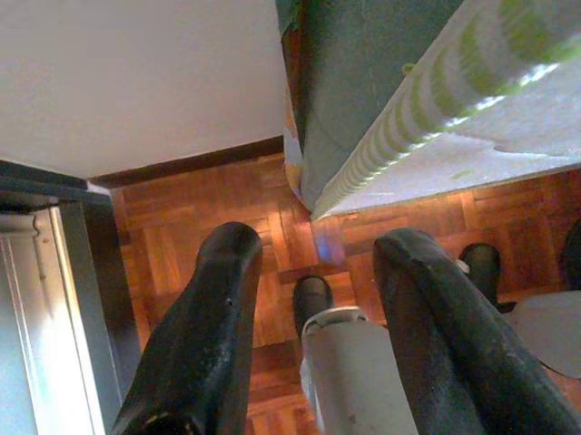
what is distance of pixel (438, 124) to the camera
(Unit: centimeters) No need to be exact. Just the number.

9

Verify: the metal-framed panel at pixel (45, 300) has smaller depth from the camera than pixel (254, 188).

yes

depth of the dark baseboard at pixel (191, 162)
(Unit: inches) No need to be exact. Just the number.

25

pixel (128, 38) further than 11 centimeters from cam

yes

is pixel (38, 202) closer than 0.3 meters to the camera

no

